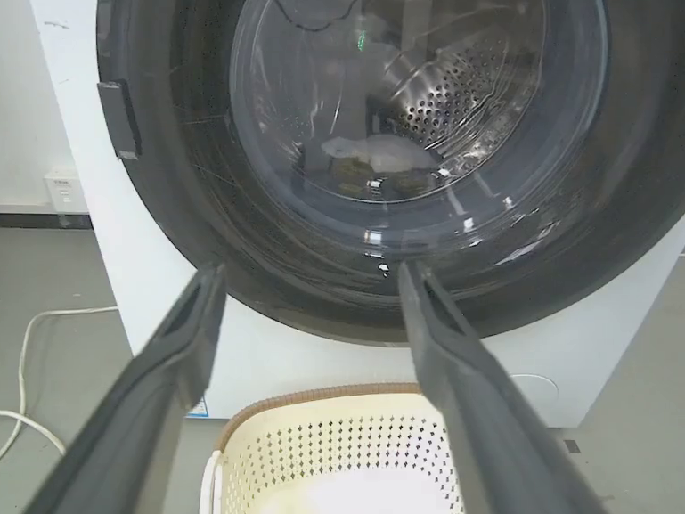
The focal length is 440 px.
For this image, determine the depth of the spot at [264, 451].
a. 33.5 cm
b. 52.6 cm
b.
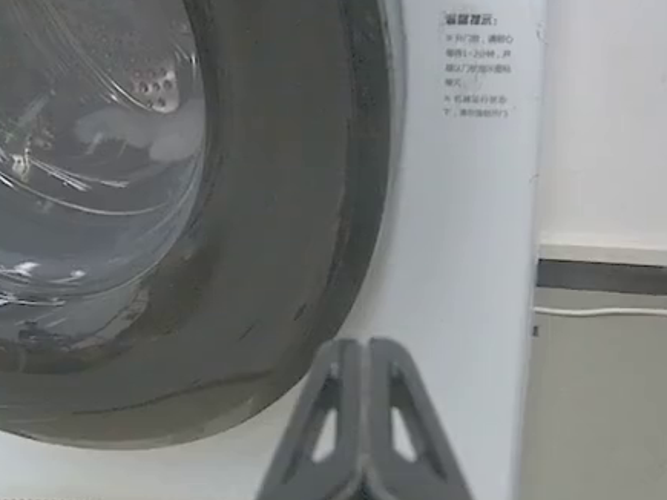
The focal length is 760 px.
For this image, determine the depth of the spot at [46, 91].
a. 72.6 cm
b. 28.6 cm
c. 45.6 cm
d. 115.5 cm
c.
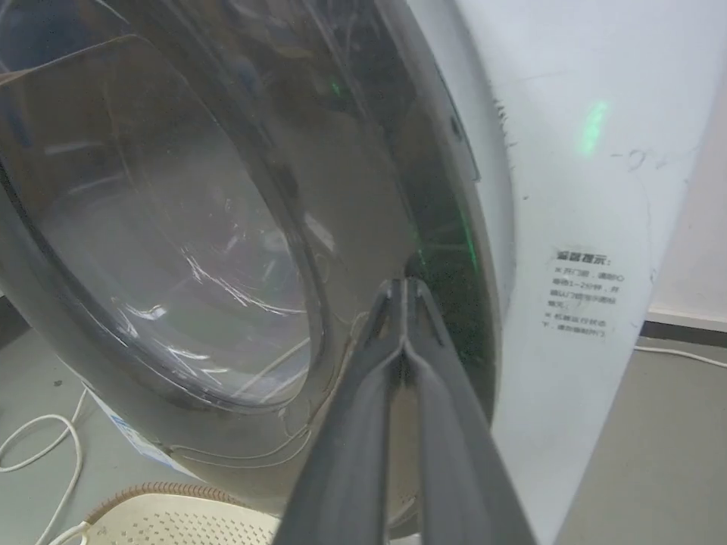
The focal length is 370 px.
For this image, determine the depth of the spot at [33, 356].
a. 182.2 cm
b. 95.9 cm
b.
